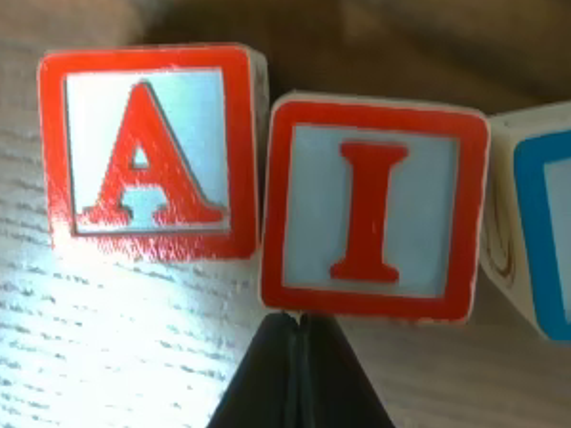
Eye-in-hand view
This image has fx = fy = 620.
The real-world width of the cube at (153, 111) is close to 0.03 m.
